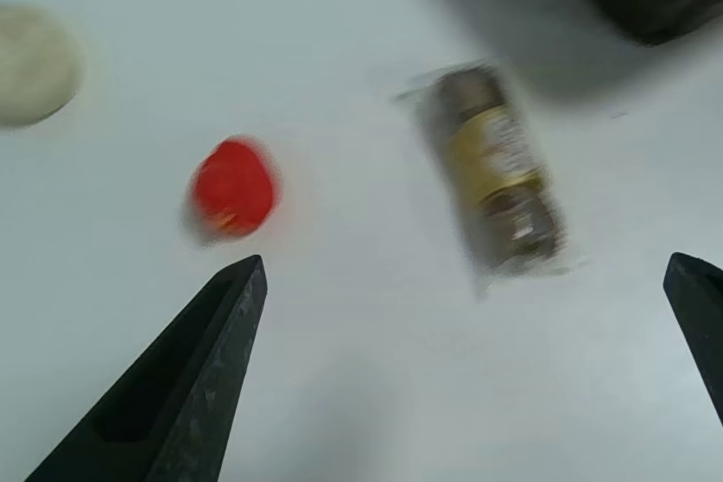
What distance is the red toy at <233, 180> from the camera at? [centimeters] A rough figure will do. That's 29 centimeters.
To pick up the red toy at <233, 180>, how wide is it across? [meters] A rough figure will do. It's about 0.04 meters across.
